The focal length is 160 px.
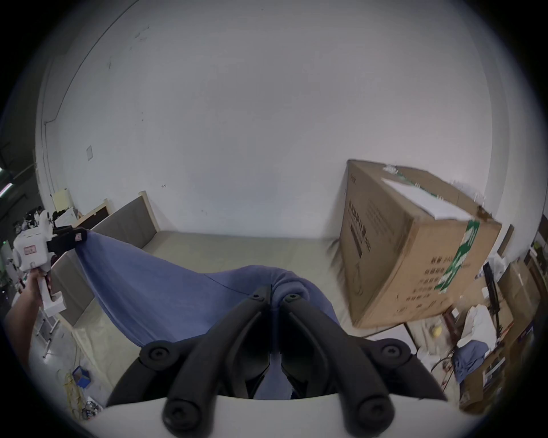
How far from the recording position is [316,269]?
797mm

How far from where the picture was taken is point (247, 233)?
3.674 ft

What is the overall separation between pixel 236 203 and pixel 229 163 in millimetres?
258

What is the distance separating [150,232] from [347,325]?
5.045 feet

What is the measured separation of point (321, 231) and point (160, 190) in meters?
1.251

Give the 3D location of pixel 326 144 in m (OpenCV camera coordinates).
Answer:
(0.271, -0.386, 0.752)

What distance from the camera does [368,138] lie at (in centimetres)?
68.7

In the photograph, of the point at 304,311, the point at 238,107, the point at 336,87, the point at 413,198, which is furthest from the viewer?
the point at 238,107

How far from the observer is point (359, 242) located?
60.7cm

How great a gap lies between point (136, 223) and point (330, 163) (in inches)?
57.22

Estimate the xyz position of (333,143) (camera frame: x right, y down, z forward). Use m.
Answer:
(0.308, -0.389, 0.743)

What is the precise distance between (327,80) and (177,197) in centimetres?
123.3

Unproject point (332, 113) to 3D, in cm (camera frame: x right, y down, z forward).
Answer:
(29.5, -52.8, 66.6)

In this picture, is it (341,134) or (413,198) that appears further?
(341,134)

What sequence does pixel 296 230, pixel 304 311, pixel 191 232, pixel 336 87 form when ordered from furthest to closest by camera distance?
pixel 191 232 > pixel 296 230 > pixel 336 87 > pixel 304 311

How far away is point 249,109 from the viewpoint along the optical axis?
2.377 feet

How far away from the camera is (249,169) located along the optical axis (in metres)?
0.893

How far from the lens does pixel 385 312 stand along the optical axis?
1.350ft

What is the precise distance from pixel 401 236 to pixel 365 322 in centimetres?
37.8

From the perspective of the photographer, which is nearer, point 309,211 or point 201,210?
point 309,211

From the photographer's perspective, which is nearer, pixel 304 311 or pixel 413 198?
pixel 304 311

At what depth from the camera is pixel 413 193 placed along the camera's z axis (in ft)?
1.257

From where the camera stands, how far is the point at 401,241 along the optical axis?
29.4 centimetres
